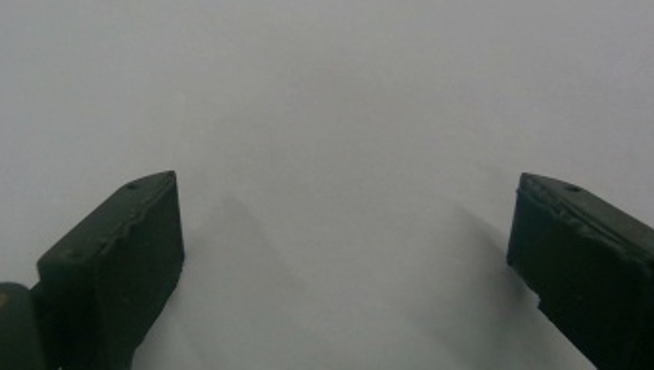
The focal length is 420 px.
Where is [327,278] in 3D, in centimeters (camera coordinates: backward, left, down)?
(-10.0, 0.0, 2.2)

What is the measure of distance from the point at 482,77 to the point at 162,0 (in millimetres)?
112

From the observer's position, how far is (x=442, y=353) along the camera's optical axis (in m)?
0.10

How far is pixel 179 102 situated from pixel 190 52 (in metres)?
0.02

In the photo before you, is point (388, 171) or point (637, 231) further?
point (388, 171)

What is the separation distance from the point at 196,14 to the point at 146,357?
0.355ft

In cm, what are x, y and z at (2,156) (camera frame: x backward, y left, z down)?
(-10.9, 8.8, -0.8)

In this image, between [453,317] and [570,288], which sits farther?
[453,317]

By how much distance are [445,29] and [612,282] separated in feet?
0.34

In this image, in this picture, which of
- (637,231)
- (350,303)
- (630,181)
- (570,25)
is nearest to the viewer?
(637,231)

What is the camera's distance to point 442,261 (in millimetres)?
105

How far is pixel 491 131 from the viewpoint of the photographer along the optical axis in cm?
12.5

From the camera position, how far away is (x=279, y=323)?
95mm

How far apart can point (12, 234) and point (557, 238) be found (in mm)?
121

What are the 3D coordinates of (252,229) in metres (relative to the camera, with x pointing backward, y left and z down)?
(-0.105, 0.019, 0.011)

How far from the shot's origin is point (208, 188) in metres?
0.11

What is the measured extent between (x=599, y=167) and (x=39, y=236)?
0.499 ft

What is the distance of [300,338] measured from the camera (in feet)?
0.31

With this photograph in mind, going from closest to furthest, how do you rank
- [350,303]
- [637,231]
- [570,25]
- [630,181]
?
[637,231] → [350,303] → [630,181] → [570,25]

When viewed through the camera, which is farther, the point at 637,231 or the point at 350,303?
the point at 350,303

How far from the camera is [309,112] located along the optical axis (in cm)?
12.3

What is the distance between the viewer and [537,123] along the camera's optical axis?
0.420ft

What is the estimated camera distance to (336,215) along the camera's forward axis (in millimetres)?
108
